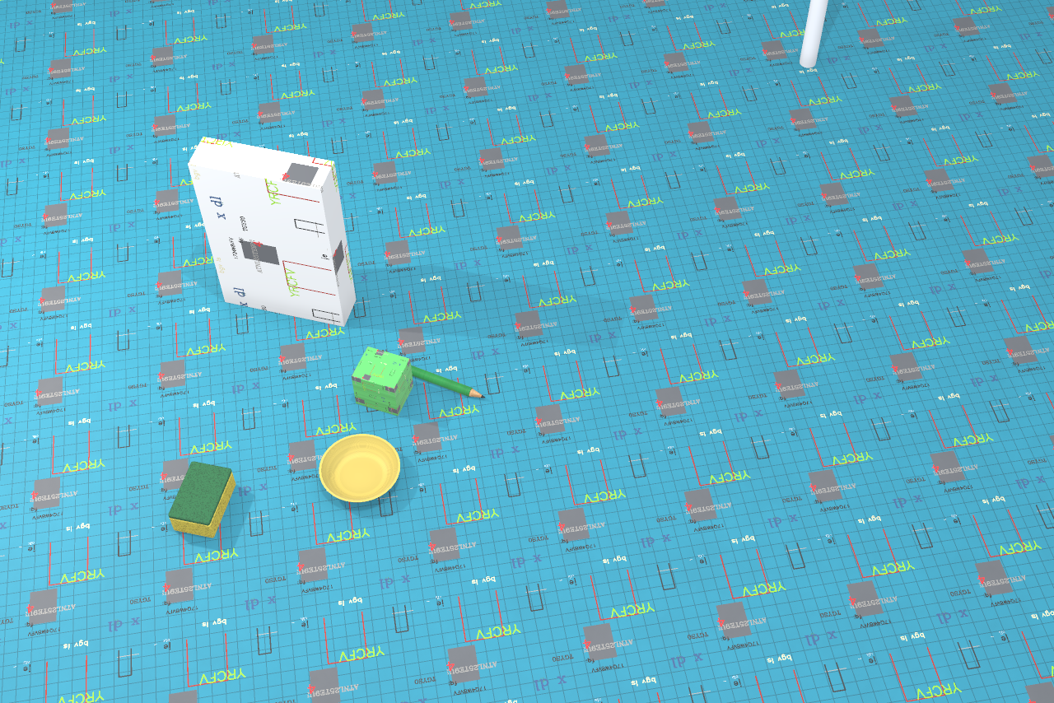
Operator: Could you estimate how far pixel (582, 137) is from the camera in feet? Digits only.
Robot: 8
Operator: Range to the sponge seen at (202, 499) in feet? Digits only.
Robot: 6
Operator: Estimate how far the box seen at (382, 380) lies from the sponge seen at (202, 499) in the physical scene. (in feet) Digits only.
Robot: 1
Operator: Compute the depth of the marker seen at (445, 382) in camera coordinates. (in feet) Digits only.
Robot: 7
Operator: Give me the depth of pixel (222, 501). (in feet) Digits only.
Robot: 6
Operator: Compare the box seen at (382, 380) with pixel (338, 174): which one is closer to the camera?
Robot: box seen at (382, 380)
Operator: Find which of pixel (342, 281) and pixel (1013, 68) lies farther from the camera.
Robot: pixel (1013, 68)
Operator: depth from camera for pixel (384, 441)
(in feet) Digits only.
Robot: 7
